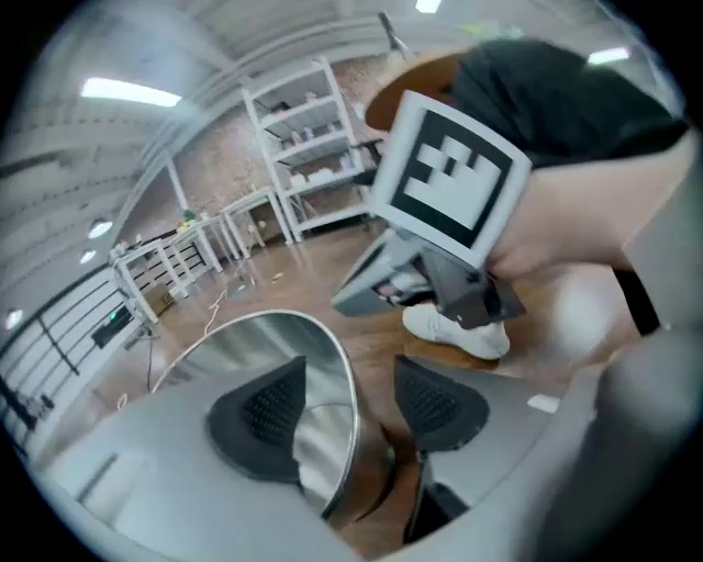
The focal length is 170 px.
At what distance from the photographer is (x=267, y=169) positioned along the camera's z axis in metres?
2.054

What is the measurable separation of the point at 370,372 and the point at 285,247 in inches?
74.52

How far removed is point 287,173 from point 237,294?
1.846 meters

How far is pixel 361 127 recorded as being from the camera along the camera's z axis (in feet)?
5.928

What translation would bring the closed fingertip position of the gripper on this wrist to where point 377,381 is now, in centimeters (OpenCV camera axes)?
(5.3, 19.3, 24.0)

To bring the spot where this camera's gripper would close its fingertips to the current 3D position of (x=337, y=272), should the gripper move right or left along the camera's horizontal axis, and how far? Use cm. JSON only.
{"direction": "left", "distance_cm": 8.4}

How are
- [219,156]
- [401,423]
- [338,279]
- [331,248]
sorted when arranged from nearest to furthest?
1. [401,423]
2. [338,279]
3. [331,248]
4. [219,156]

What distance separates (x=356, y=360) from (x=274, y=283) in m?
0.828

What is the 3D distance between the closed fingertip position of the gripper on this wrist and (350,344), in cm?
39.0

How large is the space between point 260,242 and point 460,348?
2.884 metres

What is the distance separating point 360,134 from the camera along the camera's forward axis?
185.2cm

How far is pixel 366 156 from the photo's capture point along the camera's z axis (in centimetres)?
181.8

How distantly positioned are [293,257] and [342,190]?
136.5 centimetres

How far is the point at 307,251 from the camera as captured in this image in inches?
58.74

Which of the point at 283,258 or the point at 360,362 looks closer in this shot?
the point at 360,362

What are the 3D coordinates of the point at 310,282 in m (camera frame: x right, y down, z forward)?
(-0.229, 0.030, 0.908)

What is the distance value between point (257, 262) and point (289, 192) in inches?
34.26

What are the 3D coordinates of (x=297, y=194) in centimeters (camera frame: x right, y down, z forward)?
(-77.4, -118.3, 216.4)

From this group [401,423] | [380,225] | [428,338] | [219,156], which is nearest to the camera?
[401,423]

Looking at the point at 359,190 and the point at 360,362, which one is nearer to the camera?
the point at 360,362

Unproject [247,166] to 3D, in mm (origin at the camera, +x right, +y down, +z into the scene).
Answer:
(-1582, -1701, 2005)

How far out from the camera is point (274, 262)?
1.472m

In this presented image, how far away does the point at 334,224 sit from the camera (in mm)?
2350

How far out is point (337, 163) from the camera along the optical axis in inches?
80.68

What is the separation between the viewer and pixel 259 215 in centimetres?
242.2

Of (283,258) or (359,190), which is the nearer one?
(283,258)

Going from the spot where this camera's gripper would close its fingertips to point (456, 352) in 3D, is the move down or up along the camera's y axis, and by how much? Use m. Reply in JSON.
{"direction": "down", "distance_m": 0.134}
